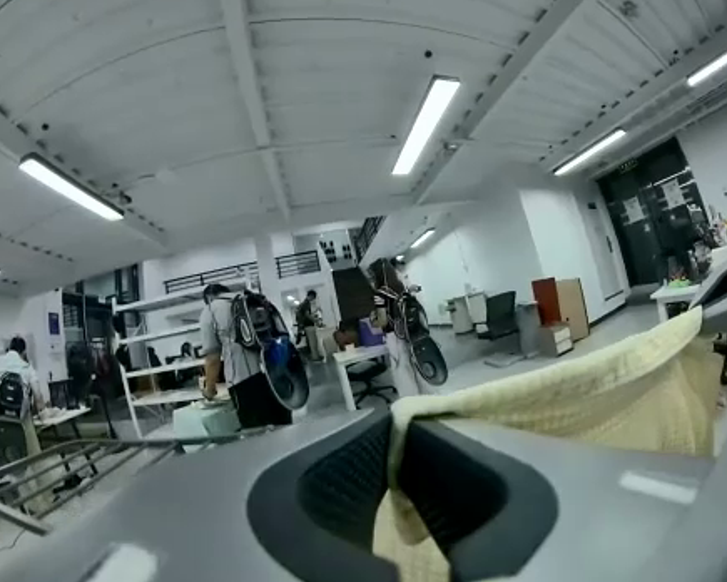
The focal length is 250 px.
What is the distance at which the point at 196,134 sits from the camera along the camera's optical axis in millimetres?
1758

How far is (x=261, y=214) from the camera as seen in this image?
3.498 m

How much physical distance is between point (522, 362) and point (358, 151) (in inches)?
131.30

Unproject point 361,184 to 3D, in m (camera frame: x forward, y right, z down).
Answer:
(3.361, -0.042, -1.487)

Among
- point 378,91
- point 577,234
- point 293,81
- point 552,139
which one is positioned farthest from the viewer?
point 577,234

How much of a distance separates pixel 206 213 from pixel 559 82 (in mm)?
4438

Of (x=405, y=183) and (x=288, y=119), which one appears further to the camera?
(x=405, y=183)

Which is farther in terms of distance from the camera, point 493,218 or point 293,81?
point 493,218

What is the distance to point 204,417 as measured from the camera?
164.0 centimetres

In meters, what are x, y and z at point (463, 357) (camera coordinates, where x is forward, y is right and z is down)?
(3.776, 1.594, 1.079)

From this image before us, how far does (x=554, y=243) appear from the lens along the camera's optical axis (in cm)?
315.7

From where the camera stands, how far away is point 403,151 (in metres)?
2.033

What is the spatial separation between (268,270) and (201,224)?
49.32 inches

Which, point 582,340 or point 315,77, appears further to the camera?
point 582,340

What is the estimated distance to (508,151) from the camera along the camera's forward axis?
2.925m

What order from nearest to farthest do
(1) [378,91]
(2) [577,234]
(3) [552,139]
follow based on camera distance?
(1) [378,91] < (3) [552,139] < (2) [577,234]

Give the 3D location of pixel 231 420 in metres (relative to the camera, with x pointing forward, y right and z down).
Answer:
(1.770, -1.046, 1.011)

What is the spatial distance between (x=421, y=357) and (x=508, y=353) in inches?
82.87

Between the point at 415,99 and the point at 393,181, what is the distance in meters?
1.547

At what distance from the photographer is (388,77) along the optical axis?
1.620m

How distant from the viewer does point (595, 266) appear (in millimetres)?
3253

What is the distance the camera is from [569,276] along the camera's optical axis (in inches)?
123.03

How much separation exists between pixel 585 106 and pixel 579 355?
307.9cm
